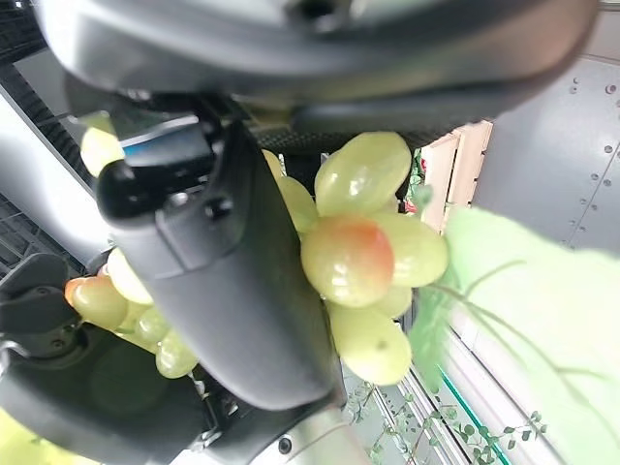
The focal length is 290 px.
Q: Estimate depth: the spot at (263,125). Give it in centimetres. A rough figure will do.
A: 7 cm
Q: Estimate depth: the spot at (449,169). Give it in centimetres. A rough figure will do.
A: 60 cm
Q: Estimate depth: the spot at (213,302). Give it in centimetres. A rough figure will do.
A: 6 cm
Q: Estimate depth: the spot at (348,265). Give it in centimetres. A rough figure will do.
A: 7 cm
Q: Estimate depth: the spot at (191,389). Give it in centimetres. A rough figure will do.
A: 14 cm
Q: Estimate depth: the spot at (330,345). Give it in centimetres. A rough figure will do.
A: 9 cm
